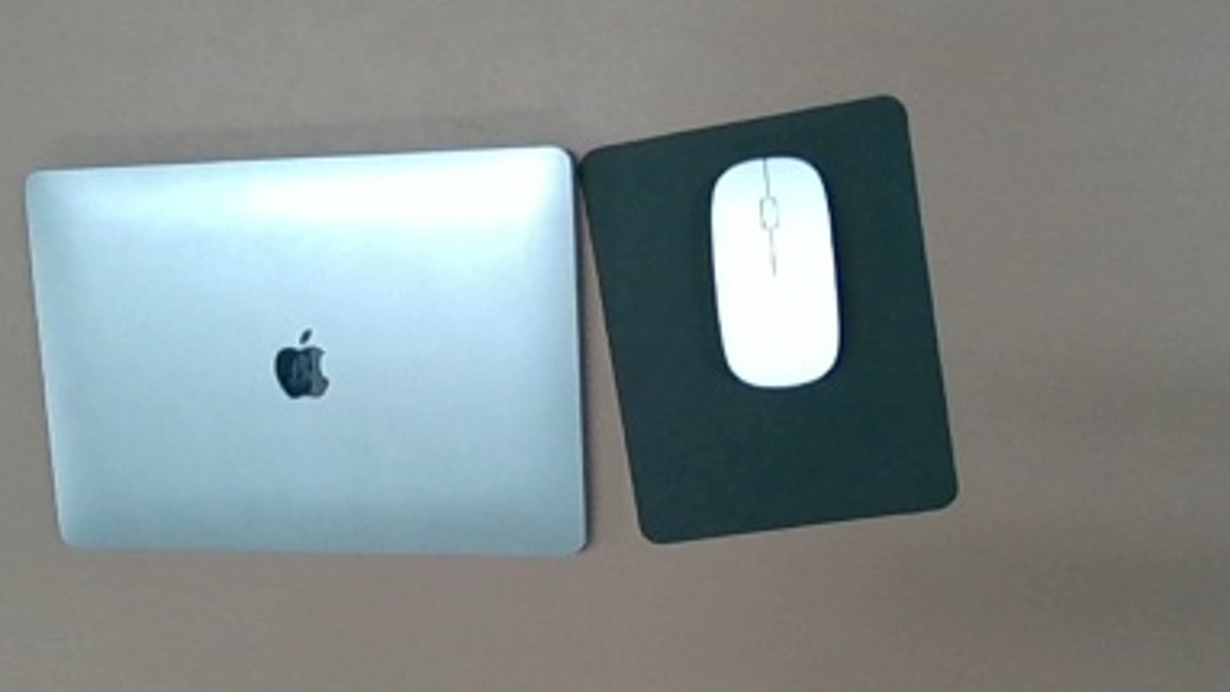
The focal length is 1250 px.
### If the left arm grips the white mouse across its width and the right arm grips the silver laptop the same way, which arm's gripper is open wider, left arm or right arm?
right arm

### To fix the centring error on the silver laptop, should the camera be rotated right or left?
left

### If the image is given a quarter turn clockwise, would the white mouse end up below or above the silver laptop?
below

